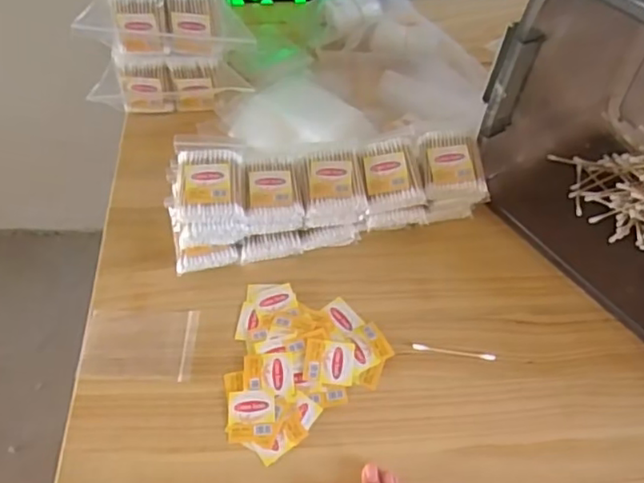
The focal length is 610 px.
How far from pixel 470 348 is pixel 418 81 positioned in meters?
0.348

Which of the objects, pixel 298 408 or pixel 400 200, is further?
pixel 400 200

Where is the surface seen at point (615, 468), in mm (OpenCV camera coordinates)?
(237, 183, 490)

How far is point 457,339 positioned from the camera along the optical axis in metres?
0.556

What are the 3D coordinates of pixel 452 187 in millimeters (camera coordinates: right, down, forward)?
(125, -52, 583)

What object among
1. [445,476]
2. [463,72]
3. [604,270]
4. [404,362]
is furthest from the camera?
[463,72]

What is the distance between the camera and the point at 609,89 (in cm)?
70.5

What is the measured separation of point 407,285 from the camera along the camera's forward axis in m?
0.600

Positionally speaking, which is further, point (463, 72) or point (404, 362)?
point (463, 72)

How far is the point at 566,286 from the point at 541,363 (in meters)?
0.097

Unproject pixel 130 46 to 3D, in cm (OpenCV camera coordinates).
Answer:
(-20.7, -21.0, 66.0)

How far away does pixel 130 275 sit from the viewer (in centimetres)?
60.5

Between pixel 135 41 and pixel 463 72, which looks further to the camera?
pixel 463 72

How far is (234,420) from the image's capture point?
51.8cm

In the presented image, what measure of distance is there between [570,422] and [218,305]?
0.330 m

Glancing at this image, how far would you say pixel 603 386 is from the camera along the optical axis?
1.737ft

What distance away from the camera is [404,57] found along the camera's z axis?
75.7 cm

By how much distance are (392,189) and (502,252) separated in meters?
0.145

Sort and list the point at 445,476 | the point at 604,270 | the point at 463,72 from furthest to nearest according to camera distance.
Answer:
1. the point at 463,72
2. the point at 604,270
3. the point at 445,476

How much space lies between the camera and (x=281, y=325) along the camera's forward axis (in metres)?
0.564

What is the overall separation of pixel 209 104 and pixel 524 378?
460 millimetres

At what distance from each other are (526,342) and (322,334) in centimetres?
18.7

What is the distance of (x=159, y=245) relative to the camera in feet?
2.053
